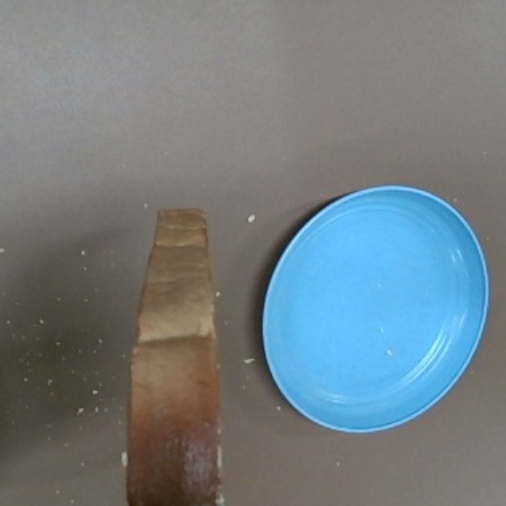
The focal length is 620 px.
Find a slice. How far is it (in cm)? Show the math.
Position in the image: (173, 377)
Opposite edges: (130, 385), (220, 385)
Apparent size = 220 - 130 = 90 px
True size ≈ 1.8 cm
Depth = focal length × true size / apparent size = 620 × 1.8 / 90 = 12.4 cm
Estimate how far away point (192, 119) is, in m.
0.433
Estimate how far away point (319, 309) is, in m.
0.486
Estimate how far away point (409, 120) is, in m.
0.480
